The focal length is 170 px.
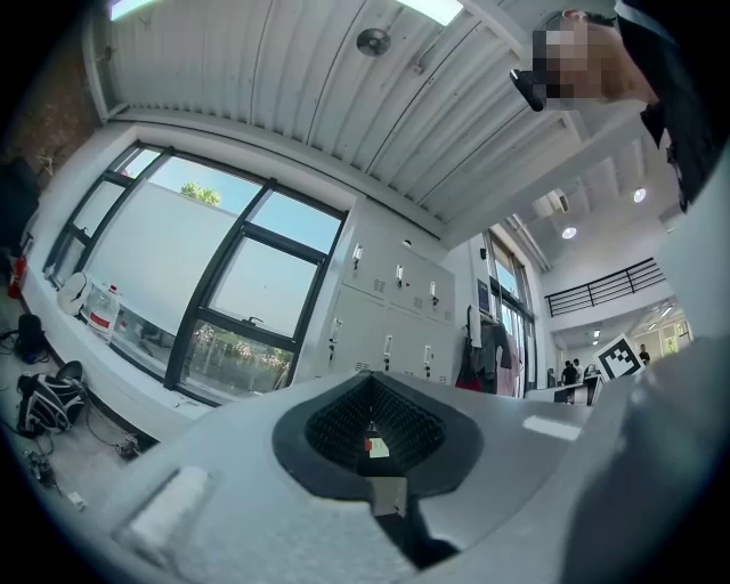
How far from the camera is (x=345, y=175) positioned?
1.565 metres

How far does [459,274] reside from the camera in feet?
6.942

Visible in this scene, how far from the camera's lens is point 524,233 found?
3.924 m

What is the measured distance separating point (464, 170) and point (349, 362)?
196.4 centimetres

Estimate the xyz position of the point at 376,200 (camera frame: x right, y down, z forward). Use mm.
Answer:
(101, -980, 1815)

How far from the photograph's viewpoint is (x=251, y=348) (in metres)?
1.147

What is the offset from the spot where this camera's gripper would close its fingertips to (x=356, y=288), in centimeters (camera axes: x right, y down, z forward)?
(-6.6, -4.9, 75.3)

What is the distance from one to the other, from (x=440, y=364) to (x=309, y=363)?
0.782m

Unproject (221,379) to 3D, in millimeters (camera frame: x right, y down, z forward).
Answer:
(-1112, 703, 986)

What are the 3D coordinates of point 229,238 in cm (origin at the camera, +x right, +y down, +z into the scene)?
(-117.7, -41.2, 121.1)

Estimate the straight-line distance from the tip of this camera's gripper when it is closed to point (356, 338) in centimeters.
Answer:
70.4

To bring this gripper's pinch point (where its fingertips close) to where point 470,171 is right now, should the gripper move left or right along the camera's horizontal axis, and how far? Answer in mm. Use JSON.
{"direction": "right", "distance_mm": 1025}

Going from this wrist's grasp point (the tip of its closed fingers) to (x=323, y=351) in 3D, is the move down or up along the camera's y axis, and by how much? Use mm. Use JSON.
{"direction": "down", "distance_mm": 224}

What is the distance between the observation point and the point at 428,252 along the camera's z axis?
1943mm

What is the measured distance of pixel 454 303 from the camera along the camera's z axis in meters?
1.203

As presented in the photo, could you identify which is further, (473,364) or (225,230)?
(473,364)

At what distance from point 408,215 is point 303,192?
1.207 metres

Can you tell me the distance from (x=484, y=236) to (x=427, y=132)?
341.5cm

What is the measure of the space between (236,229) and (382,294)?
138.7cm

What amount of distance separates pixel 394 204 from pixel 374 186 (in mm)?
291

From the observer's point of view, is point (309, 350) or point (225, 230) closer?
point (309, 350)

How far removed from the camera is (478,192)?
1.563 m

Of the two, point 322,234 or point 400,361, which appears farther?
point 322,234

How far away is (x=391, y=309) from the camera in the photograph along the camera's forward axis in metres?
0.924

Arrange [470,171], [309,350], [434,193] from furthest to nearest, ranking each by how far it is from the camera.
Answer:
[434,193] > [470,171] > [309,350]

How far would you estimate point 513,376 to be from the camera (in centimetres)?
157.4

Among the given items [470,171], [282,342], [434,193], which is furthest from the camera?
[434,193]
